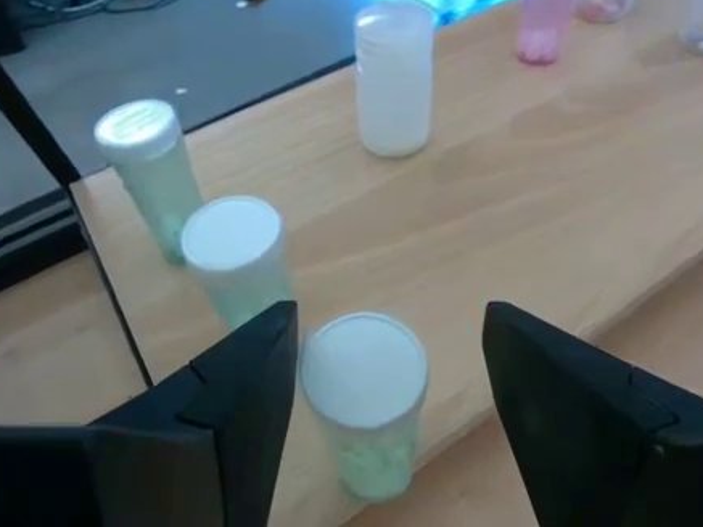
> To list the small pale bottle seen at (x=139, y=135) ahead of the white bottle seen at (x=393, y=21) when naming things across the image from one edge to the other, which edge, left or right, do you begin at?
left
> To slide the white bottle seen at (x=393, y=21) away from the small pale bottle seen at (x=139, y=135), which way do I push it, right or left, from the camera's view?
right
